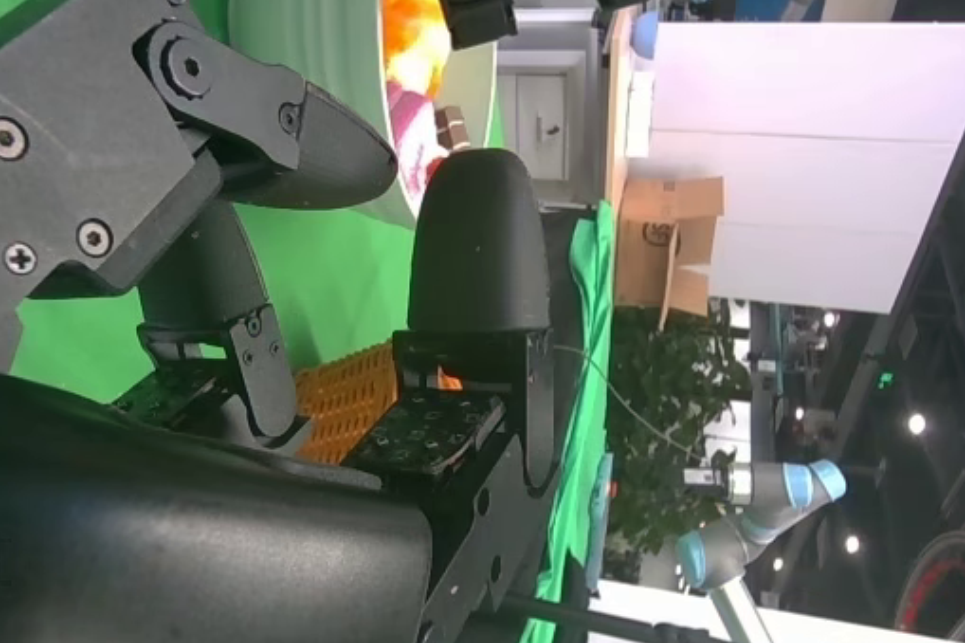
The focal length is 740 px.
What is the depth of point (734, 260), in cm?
296.7
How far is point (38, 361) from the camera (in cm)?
26.1
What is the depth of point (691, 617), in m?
2.07
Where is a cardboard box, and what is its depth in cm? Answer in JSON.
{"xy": [666, 217], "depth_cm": 257.0}
